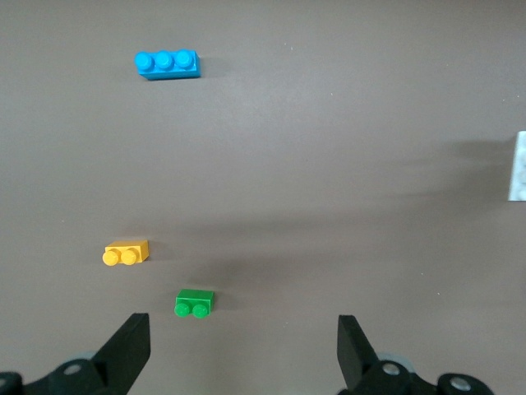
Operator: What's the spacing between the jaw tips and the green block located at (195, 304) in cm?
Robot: 43.9 cm
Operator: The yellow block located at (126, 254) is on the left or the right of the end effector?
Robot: left
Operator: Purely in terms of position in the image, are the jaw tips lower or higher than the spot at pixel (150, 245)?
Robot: lower
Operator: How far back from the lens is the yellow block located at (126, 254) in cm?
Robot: 54.6 cm
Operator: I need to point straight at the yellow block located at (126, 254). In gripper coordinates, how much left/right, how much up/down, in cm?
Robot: 23.0 cm left, 6.3 cm down
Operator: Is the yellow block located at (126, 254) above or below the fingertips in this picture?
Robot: above
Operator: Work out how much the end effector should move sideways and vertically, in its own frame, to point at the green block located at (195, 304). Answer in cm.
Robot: 11.7 cm left, 15.7 cm down
